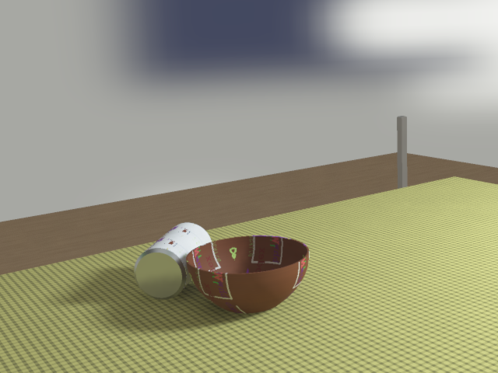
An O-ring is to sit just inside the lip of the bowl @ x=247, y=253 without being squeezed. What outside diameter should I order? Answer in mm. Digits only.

140

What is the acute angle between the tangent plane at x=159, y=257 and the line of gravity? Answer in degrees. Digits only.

0

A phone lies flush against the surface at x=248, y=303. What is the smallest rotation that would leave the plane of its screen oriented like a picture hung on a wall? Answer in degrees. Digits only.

39

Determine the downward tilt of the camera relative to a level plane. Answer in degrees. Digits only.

12

